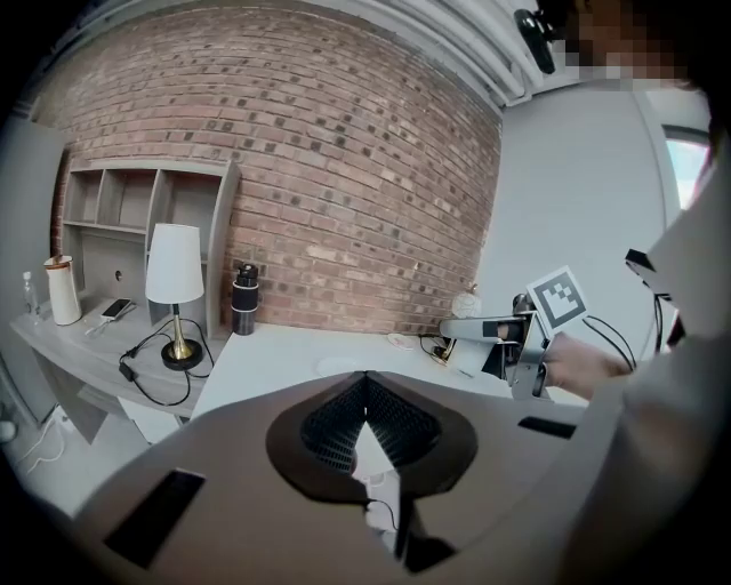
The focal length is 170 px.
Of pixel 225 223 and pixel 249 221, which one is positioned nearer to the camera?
pixel 225 223

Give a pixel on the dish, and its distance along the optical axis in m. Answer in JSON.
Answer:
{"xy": [337, 367], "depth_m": 0.561}

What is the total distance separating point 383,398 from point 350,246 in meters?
0.68

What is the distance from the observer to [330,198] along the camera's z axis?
63.5 cm

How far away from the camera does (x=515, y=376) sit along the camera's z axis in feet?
0.51

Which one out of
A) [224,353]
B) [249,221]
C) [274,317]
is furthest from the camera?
[274,317]

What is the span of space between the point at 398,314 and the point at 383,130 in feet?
2.99

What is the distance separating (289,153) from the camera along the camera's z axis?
0.53 meters

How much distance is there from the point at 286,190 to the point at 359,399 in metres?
0.71

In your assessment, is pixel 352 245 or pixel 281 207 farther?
pixel 352 245

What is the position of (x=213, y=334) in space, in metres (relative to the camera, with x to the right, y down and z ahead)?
(-0.548, 0.161, 0.504)

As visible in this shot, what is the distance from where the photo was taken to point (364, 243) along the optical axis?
0.74 meters

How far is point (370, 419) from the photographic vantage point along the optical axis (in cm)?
9.9

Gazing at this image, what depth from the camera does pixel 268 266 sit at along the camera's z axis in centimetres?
63.0

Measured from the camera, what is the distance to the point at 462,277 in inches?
40.52

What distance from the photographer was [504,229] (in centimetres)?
91.9

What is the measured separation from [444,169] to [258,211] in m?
0.93

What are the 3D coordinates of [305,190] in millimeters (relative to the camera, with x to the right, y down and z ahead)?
(-222, -386, 594)
